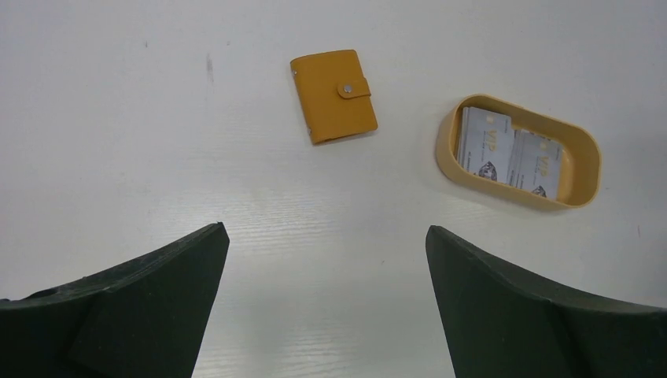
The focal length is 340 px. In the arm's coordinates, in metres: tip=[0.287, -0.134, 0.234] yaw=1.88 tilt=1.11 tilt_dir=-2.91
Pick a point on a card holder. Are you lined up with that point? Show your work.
Card holder: pixel (332, 84)
Going straight down, the gripper lands at: (304, 252)
Error right in the picture ~ 0.026 m
Error up in the picture ~ 0.190 m
Picture right, in the arm's axes = (cos(yaw), sin(yaw)) = (cos(1.88), sin(1.88)) = (-0.304, 0.953)
Picture up, in the arm's axes = (-sin(yaw), cos(yaw)) = (-0.953, -0.304)
Move = error right * picture right + error up * picture up = 0.026 * (-0.304, 0.953) + 0.190 * (-0.953, -0.304) = (-0.189, -0.033) m
New position = tip + move = (0.287, -0.134) + (-0.189, -0.033) = (0.098, -0.167) m
Length of the move = sqrt((-0.189)**2 + (-0.033)**2) = 0.192 m
Lined up (within 0.02 m)? 0.192 >= 0.02, so no
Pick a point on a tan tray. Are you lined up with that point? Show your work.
Tan tray: pixel (582, 157)
Going straight down, the gripper lands at: (304, 252)
Error right in the picture ~ 0.337 m
Error up in the picture ~ 0.117 m
Picture right, in the arm's axes = (cos(yaw), sin(yaw)) = (cos(1.88), sin(1.88)) = (-0.304, 0.953)
Picture up, in the arm's axes = (-sin(yaw), cos(yaw)) = (-0.953, -0.304)
Move = error right * picture right + error up * picture up = 0.337 * (-0.304, 0.953) + 0.117 * (-0.953, -0.304) = (-0.214, 0.286) m
New position = tip + move = (0.287, -0.134) + (-0.214, 0.286) = (0.073, 0.152) m
Length of the move = sqrt((-0.214)**2 + 0.286**2) = 0.357 m
Lined up (within 0.02 m)? 0.357 >= 0.02, so no
